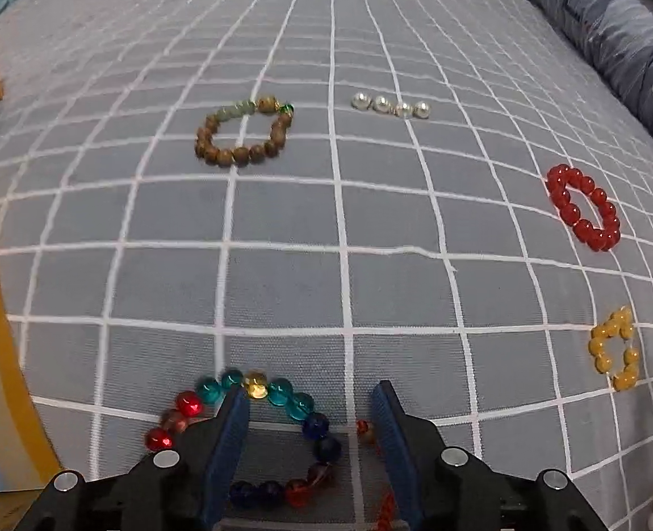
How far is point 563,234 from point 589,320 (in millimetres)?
58

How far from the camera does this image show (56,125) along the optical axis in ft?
0.602

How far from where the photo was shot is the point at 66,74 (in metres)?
0.235

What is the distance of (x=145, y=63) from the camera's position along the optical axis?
238 mm

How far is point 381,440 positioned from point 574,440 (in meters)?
0.106

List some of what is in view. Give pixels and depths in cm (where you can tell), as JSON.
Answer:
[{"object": "bed", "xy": [313, 256], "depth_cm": 14.7}, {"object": "multicoloured bead bracelet", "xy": [256, 438]}]

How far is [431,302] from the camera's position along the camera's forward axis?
0.144 metres

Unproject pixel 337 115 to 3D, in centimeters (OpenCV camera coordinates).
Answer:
(0.8, -9.4, 20.4)

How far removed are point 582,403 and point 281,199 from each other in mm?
178

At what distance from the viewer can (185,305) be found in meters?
0.130

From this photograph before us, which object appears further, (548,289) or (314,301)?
(548,289)

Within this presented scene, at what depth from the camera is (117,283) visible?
0.130 meters

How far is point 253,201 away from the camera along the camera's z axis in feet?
0.516

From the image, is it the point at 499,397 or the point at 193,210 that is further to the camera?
the point at 193,210

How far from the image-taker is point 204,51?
0.254 metres

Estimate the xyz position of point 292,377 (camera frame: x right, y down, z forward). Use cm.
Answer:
(-1.2, 4.0, 12.1)

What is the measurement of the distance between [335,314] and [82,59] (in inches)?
14.77

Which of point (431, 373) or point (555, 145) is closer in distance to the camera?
point (431, 373)
